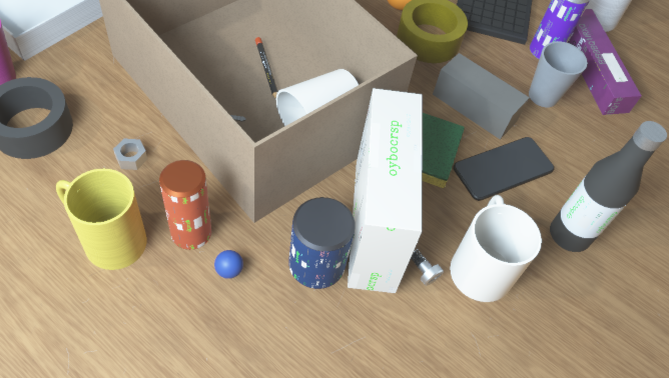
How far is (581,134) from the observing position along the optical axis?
1031 millimetres

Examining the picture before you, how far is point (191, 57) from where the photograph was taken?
1.033 meters

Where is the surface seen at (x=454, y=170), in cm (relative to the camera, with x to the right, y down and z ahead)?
(17.6, -2.7, 96.3)

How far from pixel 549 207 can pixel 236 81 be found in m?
0.506

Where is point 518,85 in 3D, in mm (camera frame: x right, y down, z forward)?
(302, -170, 1076)

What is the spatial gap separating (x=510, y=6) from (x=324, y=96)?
453 millimetres

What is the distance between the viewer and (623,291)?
0.882 metres

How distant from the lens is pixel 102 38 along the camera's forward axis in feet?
3.415

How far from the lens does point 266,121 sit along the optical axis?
977 millimetres

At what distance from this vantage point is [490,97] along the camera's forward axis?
976 millimetres

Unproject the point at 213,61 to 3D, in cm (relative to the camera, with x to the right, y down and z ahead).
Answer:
(-19.2, -20.3, 103.3)

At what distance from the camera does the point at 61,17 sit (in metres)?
1.003

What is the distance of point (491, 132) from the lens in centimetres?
101.1

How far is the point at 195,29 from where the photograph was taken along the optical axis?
106.9cm

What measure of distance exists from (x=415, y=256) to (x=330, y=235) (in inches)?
5.98
